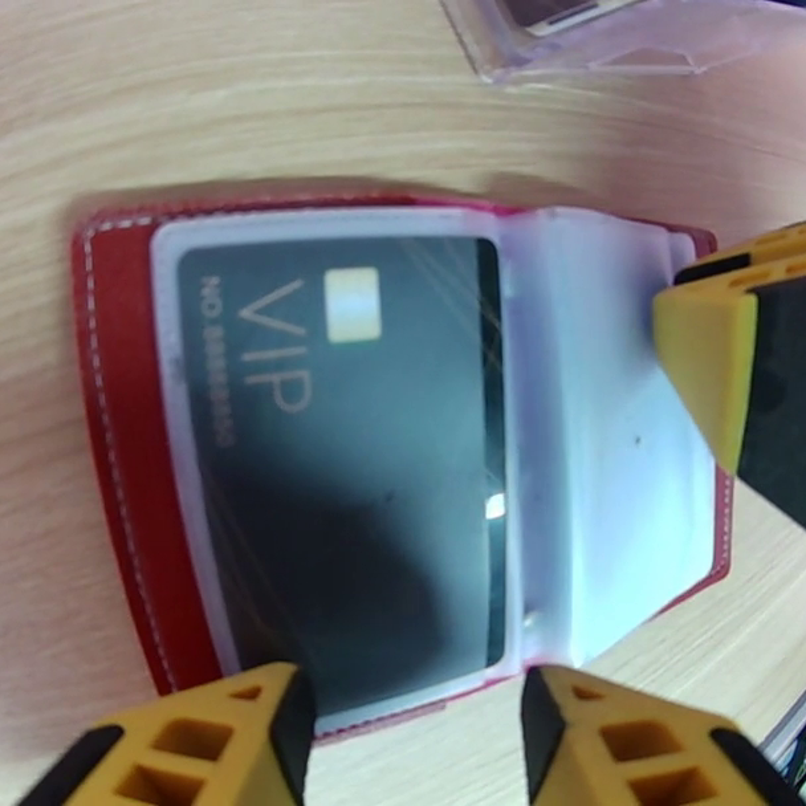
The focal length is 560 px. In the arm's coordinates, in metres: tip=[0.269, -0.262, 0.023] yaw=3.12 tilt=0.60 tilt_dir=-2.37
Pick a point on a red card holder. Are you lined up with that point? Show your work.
Red card holder: pixel (110, 241)
Where the gripper would land, going straight down: (400, 666)
Gap right in the picture ≈ -0.049 m
Gap up in the picture ≈ 0.075 m
Picture right, in the arm's axes = (cos(yaw), sin(yaw)) = (cos(3.12), sin(3.12)) = (-1.000, 0.022)
Picture up, in the arm's axes = (-sin(yaw), cos(yaw)) = (-0.022, -1.000)
Move = gap right × picture right + gap up × picture up = -0.049 × (-1.000, 0.022) + 0.075 × (-0.022, -1.000) = (0.047, -0.076) m
New position = tip + move = (0.269, -0.262) + (0.047, -0.076) = (0.316, -0.338) m
Distance to move = √(0.047² + (-0.076)²) = 0.089 m
Lined up (within 0.02 m)? 0.089 ≥ 0.02, so no
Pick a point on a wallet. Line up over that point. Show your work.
Wallet: pixel (404, 463)
Where the gripper would land, going straight down: (400, 666)
Gap right in the picture ≈ -0.001 m
Gap up in the picture ≈ 0.040 m
Picture right, in the arm's axes = (cos(yaw), sin(yaw)) = (cos(3.12), sin(3.12)) = (-1.000, 0.022)
Picture up, in the arm's axes = (-sin(yaw), cos(yaw)) = (-0.022, -1.000)
Move = gap right × picture right + gap up × picture up = -0.001 × (-1.000, 0.022) + 0.040 × (-0.022, -1.000) = (0.000, -0.040) m
New position = tip + move = (0.269, -0.262) + (0.000, -0.040) = (0.269, -0.302) m
Distance to move = √(0.000² + (-0.040)²) = 0.040 m
Lined up already (within 0.02 m)? 0.040 ≥ 0.02, so no
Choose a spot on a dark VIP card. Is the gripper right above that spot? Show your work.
Dark VIP card: pixel (342, 362)
Where the gripper would land, going straight down: (400, 666)
Gap right in the picture ≈ -0.012 m
Gap up in the picture ≈ 0.057 m
Picture right, in the arm's axes = (cos(yaw), sin(yaw)) = (cos(3.12), sin(3.12)) = (-1.000, 0.022)
Picture up, in the arm's axes = (-sin(yaw), cos(yaw)) = (-0.022, -1.000)
Move = gap right × picture right + gap up × picture up = -0.012 × (-1.000, 0.022) + 0.057 × (-0.022, -1.000) = (0.011, -0.057) m
New position = tip + move = (0.269, -0.262) + (0.011, -0.057) = (0.280, -0.319) m
Distance to move = √(0.011² + (-0.057)²) = 0.058 m
Lined up (within 0.02 m)? 0.058 ≥ 0.02, so no
